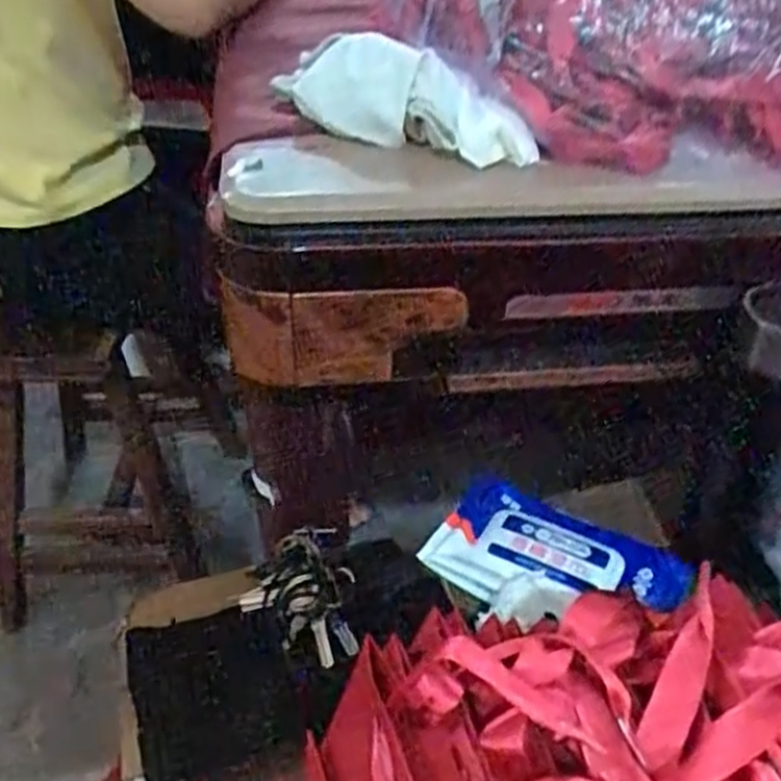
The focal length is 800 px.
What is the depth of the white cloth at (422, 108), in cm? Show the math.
Endpoints: (270, 81), (538, 151)
Actual span ≈ 16.1 cm
Span in pixels = sqrt((538 - 270)^2 + (151 - 81)^2) = 277 px
Distance = focal length * actual span / span in pixels = 800 * 16.1 / 277 = 46.5 cm
